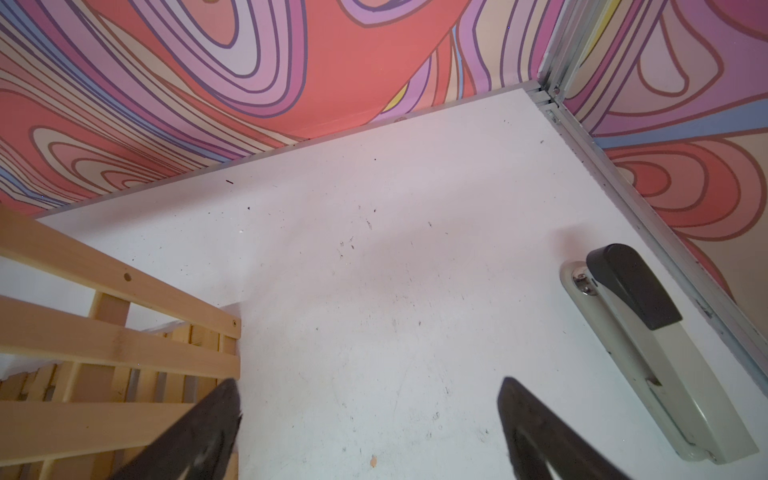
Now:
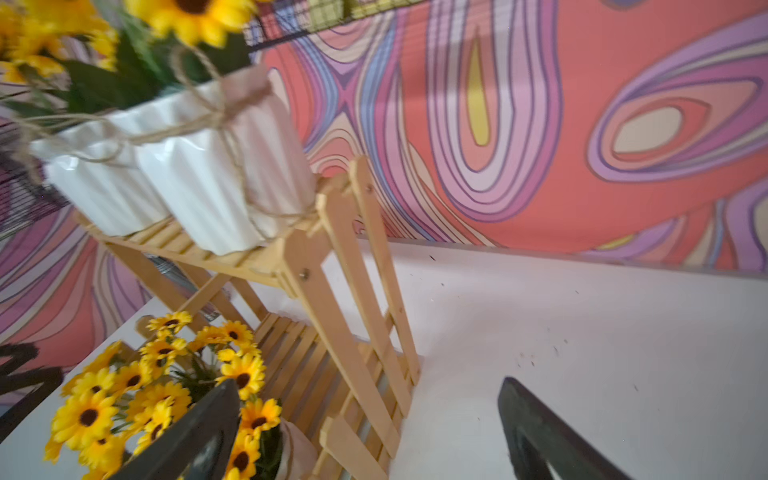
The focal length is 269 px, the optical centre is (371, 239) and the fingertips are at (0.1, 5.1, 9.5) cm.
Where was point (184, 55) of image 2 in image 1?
out of view
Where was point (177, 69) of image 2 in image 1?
out of view
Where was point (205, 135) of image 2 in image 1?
out of view
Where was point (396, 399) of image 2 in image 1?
[215, 378]
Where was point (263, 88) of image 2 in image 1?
out of view
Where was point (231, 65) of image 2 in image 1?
out of view
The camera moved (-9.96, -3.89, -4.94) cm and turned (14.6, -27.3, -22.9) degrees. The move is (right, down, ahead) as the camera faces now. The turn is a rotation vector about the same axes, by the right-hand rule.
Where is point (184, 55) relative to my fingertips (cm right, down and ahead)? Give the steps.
In image 1: out of view, so can't triangulate
Depth by eye ≈ 11.5 cm
Right of the camera ≈ -8.0 cm
Down from the camera ≈ -7.4 cm
From the fingertips = (right, down, depth) − fingertips = (-8.0, -7.4, 11.5) − (0.1, 5.1, 9.5) = (-8.1, -12.5, 2.0) cm
Between the fingers? no
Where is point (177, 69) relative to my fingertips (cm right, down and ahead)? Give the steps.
In image 1: out of view, so can't triangulate
Depth by eye ≈ 11.3 cm
Right of the camera ≈ -8.1 cm
Down from the camera ≈ -6.7 cm
From the fingertips = (right, down, depth) − fingertips = (-8.1, -6.7, 11.3) − (0.1, 5.1, 9.5) = (-8.2, -11.8, 1.8) cm
Between the fingers? no
